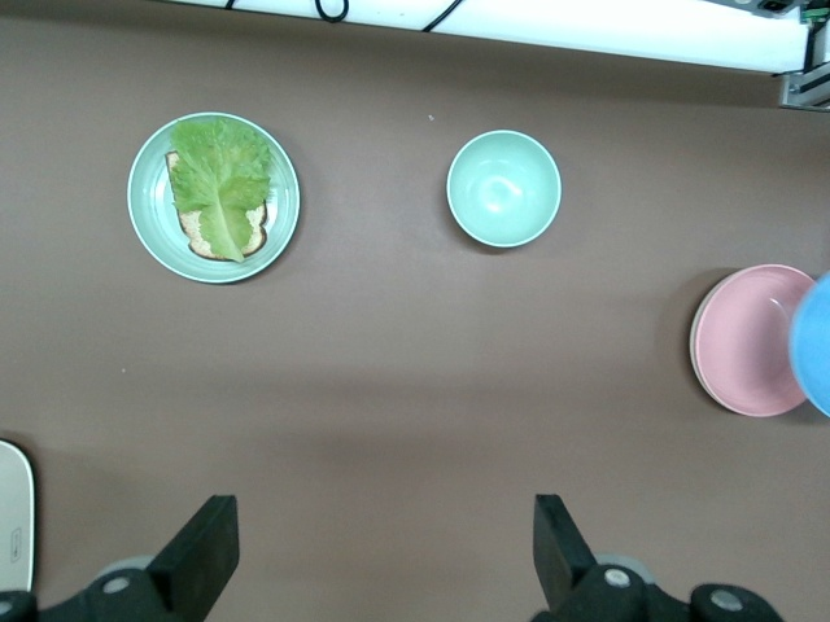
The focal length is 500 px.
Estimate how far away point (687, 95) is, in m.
0.644
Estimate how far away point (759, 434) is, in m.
0.679
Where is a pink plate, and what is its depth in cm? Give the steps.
Position in the image: (739, 342)
Edge pixels: (743, 414), (755, 267)
Size in the image = sqrt((755 - 743)**2 + (414 - 267)**2) = 147 px
Physical size ~ 19.3 cm
Depth = focal length * physical size / size in the image = 500 * 19.3 / 147 = 65.6 cm
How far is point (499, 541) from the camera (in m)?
0.665
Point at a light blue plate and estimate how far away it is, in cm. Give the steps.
Position in the image: (153, 217)
Edge pixels: (127, 198), (298, 198)
Size in the image = 298 - 127 = 171 px
Physical size ~ 20.0 cm
Depth = focal length * physical size / size in the image = 500 * 20.0 / 171 = 58.5 cm
